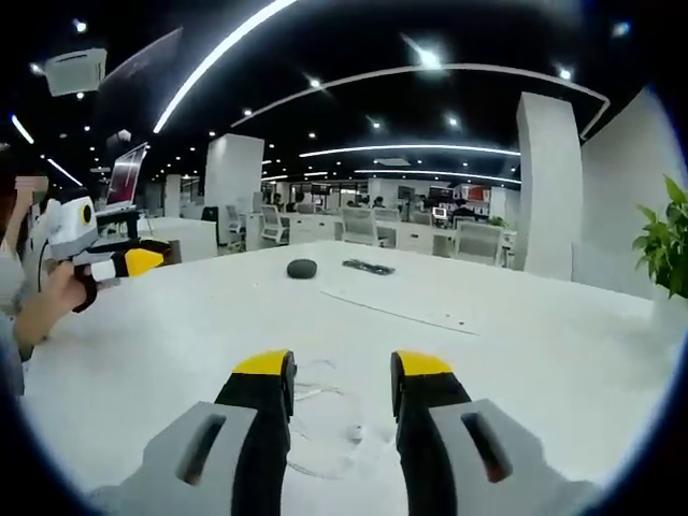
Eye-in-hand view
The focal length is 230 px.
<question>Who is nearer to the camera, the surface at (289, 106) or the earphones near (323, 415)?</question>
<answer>the earphones near (323, 415)</answer>
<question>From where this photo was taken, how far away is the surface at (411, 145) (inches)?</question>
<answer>roughly 175.1 inches</answer>
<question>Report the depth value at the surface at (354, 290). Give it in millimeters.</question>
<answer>roughly 470 millimeters</answer>
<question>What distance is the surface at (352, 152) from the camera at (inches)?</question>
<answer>roughly 187.5 inches</answer>
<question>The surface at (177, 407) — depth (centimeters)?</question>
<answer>roughly 12.7 centimeters</answer>
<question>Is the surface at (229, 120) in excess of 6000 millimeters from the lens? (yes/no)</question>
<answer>no</answer>
